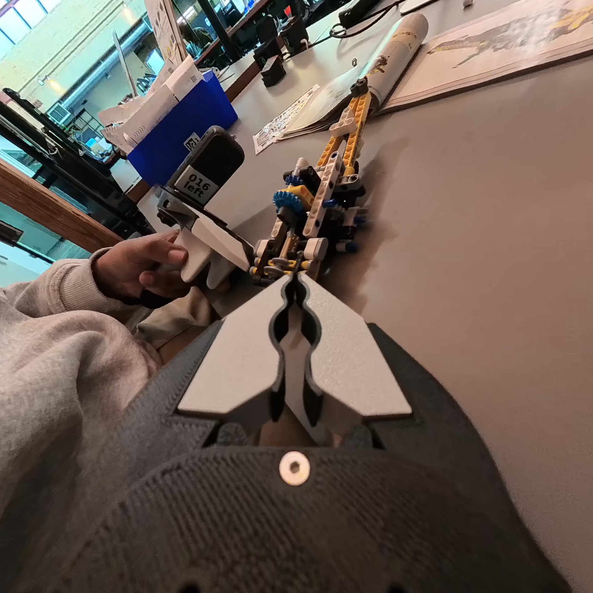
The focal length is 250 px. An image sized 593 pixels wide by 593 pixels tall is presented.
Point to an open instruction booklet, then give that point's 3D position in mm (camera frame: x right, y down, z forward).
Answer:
[481, 48], at (174, -234, 235)

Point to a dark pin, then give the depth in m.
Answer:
[300, 258], 0.164 m

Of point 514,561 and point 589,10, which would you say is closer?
point 514,561

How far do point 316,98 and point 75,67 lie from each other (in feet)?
21.921

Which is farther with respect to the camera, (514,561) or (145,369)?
(145,369)

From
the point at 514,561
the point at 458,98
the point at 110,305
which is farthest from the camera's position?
the point at 110,305

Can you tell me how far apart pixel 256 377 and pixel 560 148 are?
8.42 inches

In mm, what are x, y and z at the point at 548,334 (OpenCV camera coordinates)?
(108, 16, 107)

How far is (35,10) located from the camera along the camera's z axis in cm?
392.5

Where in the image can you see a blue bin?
(179, 128)

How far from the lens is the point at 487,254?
5.41 inches

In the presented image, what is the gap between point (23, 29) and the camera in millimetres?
3936

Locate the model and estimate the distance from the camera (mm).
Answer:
[324,192], 174 mm

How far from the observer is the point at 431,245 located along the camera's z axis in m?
0.159

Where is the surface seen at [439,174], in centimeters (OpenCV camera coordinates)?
(10.7, -9.2, 18.6)

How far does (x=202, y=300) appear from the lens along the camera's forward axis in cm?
35.7

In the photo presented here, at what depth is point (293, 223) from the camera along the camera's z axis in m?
0.179

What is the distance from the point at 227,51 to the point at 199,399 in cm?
197.9

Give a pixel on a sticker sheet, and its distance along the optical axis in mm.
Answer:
[282,128], 421 mm

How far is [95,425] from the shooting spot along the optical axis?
0.181 meters

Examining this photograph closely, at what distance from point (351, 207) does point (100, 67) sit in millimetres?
6944

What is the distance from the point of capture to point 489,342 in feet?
0.382
